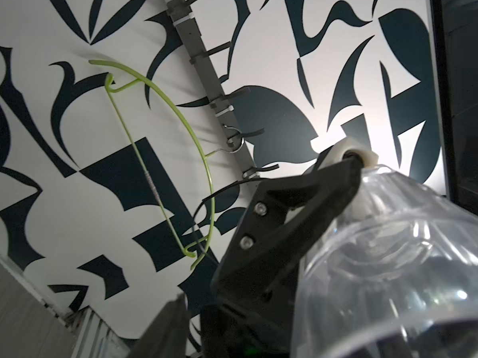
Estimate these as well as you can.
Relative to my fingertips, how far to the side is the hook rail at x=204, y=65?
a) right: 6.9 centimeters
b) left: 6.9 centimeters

b

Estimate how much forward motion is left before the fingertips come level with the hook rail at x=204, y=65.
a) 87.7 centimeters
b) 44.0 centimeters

b

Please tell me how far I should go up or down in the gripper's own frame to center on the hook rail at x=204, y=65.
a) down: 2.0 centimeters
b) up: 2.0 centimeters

b

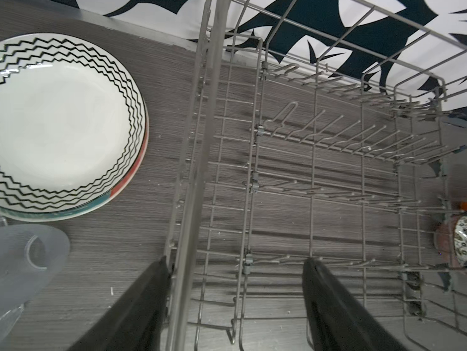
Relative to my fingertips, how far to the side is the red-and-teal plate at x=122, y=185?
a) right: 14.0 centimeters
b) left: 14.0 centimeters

b

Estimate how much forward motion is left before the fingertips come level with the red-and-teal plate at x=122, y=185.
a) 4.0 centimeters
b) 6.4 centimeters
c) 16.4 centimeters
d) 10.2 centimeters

c

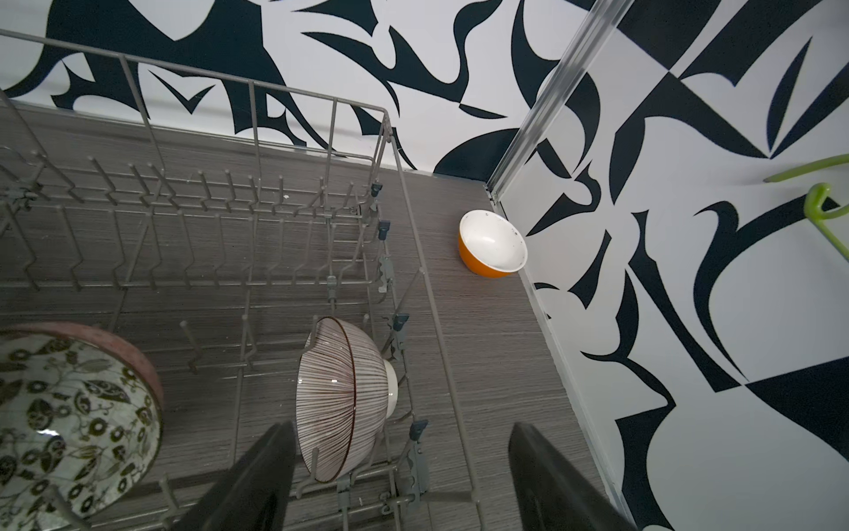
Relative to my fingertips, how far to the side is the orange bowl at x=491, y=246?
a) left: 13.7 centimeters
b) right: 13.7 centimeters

b

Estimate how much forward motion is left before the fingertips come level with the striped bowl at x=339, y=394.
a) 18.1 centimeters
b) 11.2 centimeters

b

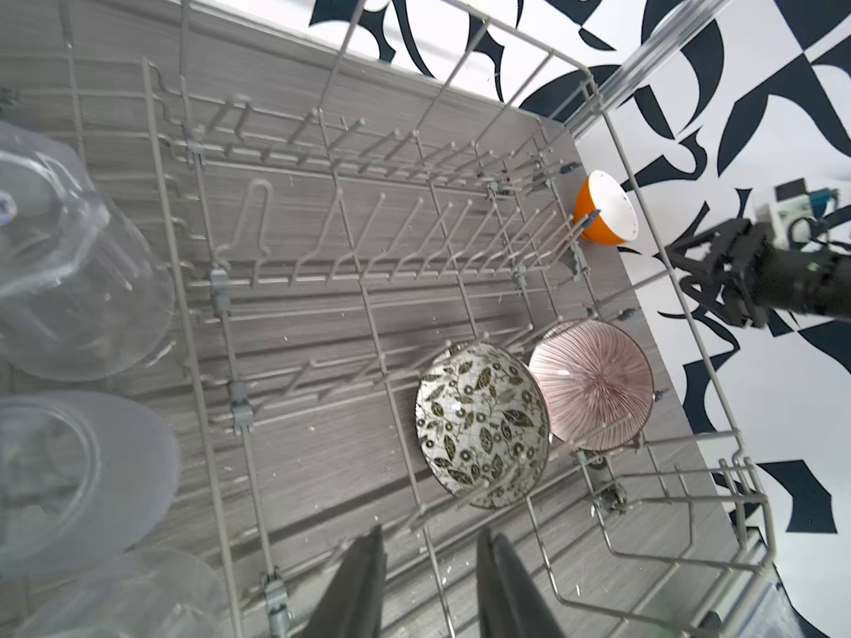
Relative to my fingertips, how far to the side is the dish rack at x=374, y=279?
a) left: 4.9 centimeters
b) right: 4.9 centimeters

a

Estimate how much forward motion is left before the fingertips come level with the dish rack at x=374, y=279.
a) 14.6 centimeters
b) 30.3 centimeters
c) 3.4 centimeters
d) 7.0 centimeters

b

